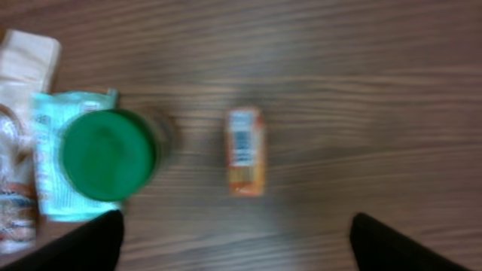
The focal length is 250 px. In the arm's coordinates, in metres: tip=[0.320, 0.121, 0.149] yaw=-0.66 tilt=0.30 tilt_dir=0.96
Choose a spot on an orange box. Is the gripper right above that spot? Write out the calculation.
Orange box: at (245, 129)
Going straight down, the gripper lands at: (241, 161)
Gap right in the image ≈ 0.003 m
Gap up in the image ≈ 0.026 m
Image right, in the arm's axes = (cos(yaw), sin(yaw)) = (cos(-0.66), sin(-0.66)) = (0.790, -0.613)
Image up, in the arm's axes = (-sin(yaw), cos(yaw)) = (0.613, 0.790)
Move = gap right × image right + gap up × image up = 0.003 × (0.790, -0.613) + 0.026 × (0.613, 0.790) = (0.018, 0.019) m
Goal = tip + move = (0.320, 0.121) + (0.018, 0.019) = (0.338, 0.140) m
Distance to move = √(0.018² + 0.019²) = 0.026 m
Lined up (within 0.02 m)? 0.026 ≥ 0.02, so no
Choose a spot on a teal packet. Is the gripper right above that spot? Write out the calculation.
Teal packet: at (68, 207)
Going straight down, the gripper lands at: (241, 161)
Gap right in the image ≈ -0.169 m
Gap up in the image ≈ -0.055 m
Image right, in the arm's axes = (cos(yaw), sin(yaw)) = (cos(-0.66), sin(-0.66)) = (0.790, -0.613)
Image up, in the arm's axes = (-sin(yaw), cos(yaw)) = (0.613, 0.790)
Move = gap right × image right + gap up × image up = -0.169 × (0.790, -0.613) + (-0.055) × (0.613, 0.790) = (-0.167, 0.060) m
Goal = tip + move = (0.320, 0.121) + (-0.167, 0.060) = (0.153, 0.181) m
Distance to move = √((-0.167)² + 0.060²) = 0.177 m
Lined up (within 0.02 m)? 0.177 ≥ 0.02, so no
